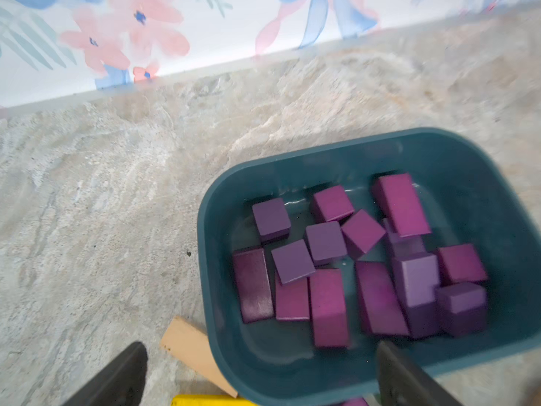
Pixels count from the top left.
Input: Check whether the distance from the camera to the bin near (469, 165) exceeds 52 cm.
Output: no
Input: If I drew a straight line from point (533, 295) to the bin near (469, 165), how long would it be?
Output: 9.9 cm
Input: Of point (439, 311) and point (184, 121), which is a longer way from the camera?
Output: point (184, 121)
Input: How far away from the viewer does point (533, 295) sit?
Output: 17.8 cm
Input: Tell me: point (325, 379) or point (183, 189), which is nearer the camera?
Output: point (325, 379)
Input: depth from camera for point (500, 183)
Output: 19.8 cm
Input: Give me the depth of point (382, 137).
Output: 21.5 cm
